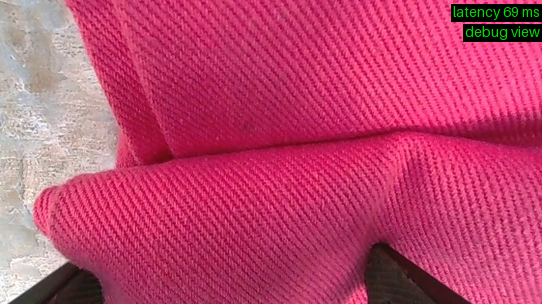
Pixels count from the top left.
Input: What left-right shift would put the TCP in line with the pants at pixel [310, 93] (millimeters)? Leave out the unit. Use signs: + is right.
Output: 15
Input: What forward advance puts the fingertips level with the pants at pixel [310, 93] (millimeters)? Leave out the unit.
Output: 7
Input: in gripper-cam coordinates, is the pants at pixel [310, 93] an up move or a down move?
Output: up
